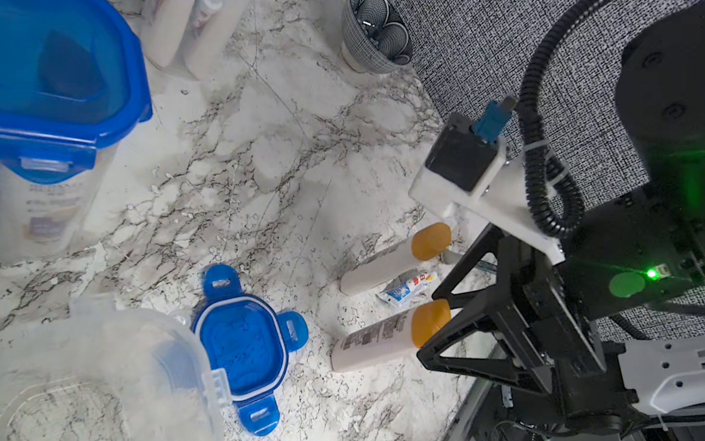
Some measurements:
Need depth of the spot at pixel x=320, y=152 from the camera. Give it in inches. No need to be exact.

19 in

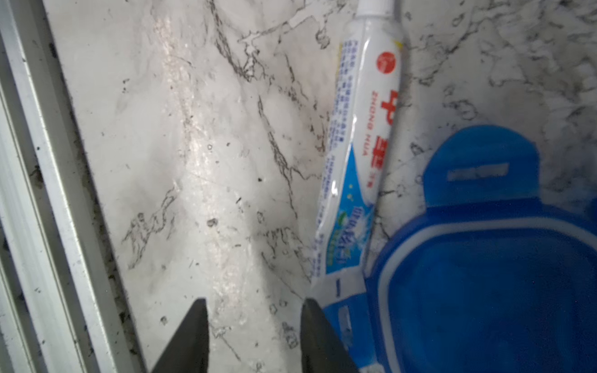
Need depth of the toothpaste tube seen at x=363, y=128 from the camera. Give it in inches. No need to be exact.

4 in

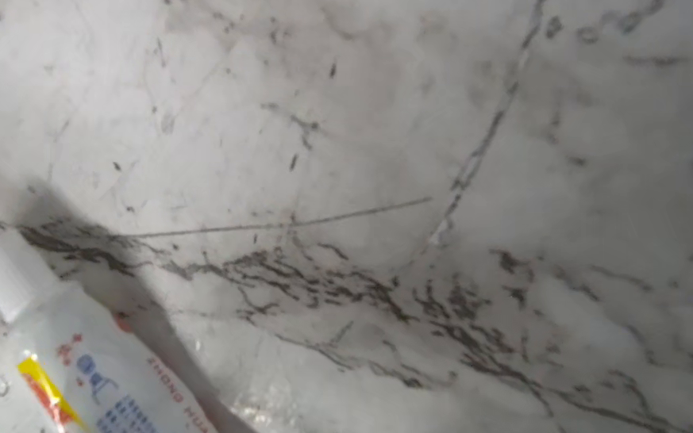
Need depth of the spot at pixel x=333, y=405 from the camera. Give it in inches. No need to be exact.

4 in

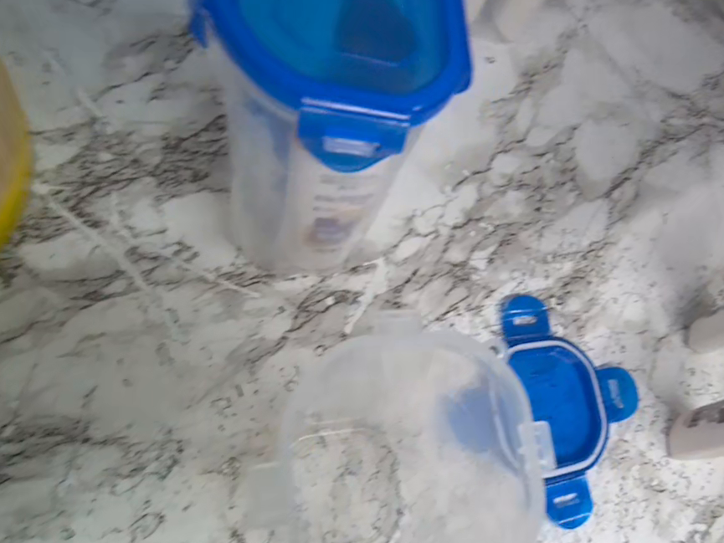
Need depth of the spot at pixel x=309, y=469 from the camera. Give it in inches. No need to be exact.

11 in

